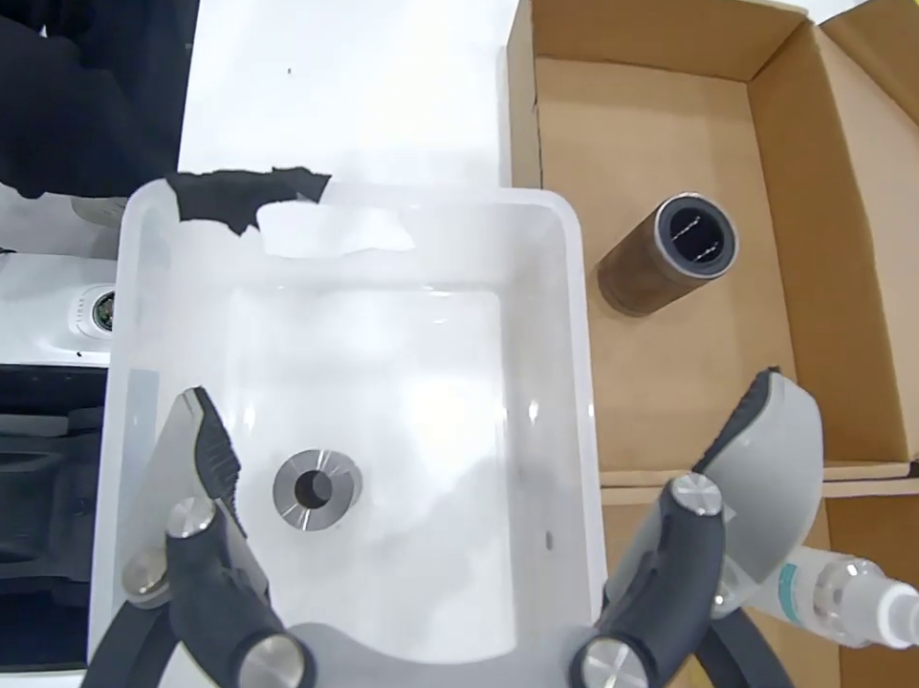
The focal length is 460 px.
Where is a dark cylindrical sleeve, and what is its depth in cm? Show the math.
Position in the image: (670, 252)
Edge pixels: (600, 289), (729, 219)
Apparent size = √((729 − 600)² + (289 − 219)²) = 147 px
Actual size ≈ 8.4 cm
Depth = focal length × actual size / apparent size = 460 × 8.4 / 147 = 26.3 cm
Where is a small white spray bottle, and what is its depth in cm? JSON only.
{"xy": [864, 606], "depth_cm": 17.8}
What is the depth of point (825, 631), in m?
0.195
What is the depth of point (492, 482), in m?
0.277
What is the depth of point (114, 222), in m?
0.774
